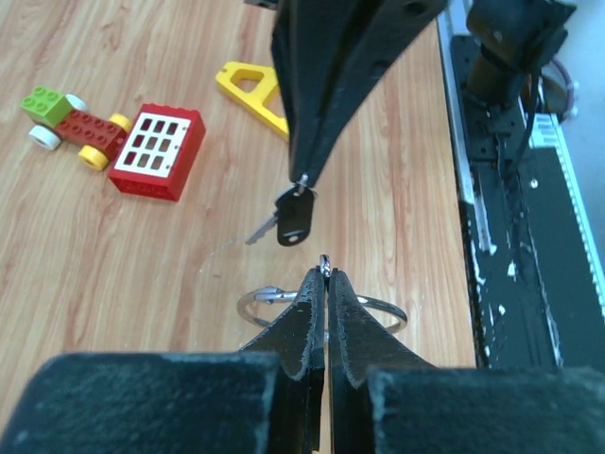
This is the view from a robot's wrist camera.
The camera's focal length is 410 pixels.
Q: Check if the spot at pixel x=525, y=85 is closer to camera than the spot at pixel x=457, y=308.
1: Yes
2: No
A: 2: No
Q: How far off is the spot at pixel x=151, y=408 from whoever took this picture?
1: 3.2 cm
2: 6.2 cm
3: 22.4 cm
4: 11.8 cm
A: 1: 3.2 cm
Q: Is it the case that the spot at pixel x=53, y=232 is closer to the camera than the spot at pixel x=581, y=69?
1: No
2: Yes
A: 2: Yes
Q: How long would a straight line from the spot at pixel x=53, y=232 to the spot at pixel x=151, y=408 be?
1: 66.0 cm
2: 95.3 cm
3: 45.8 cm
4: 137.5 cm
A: 3: 45.8 cm
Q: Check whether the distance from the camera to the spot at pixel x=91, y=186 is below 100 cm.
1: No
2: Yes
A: 2: Yes
